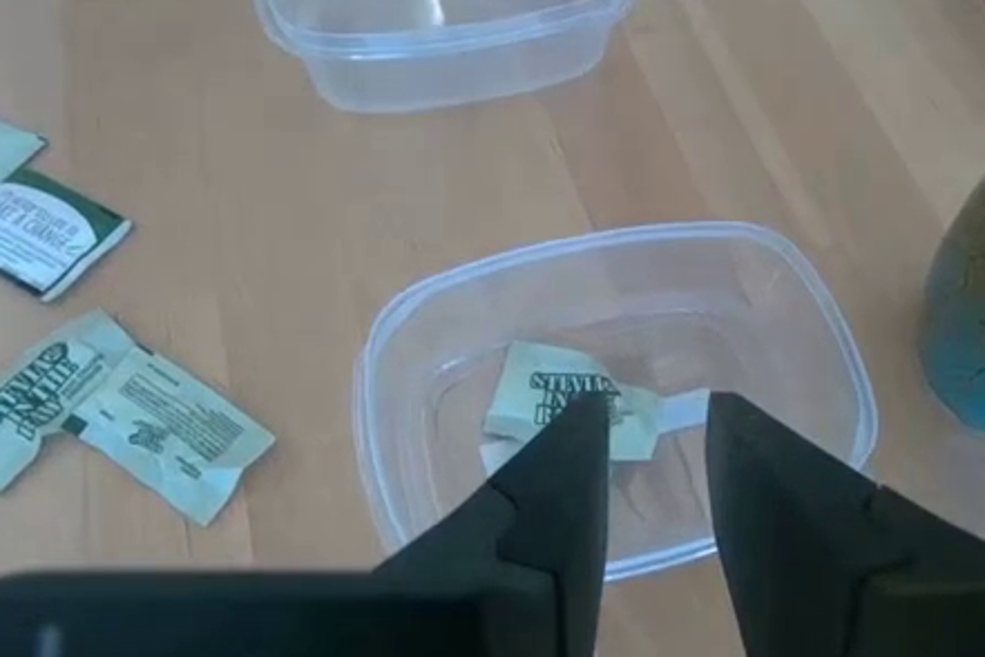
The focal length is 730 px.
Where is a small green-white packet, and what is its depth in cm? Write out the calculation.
Location: (36, 231)
Opposite edges: (8, 277), (61, 184)
Apparent size = √((61 - 8)² + (277 - 184)²) = 107 px
True size ≈ 4.0 cm
Distance from the camera = focal length · true size / apparent size = 730 · 4.0 / 107 = 27.3 cm
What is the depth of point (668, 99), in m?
0.32
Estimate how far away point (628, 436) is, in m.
0.24
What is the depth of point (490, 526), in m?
0.06
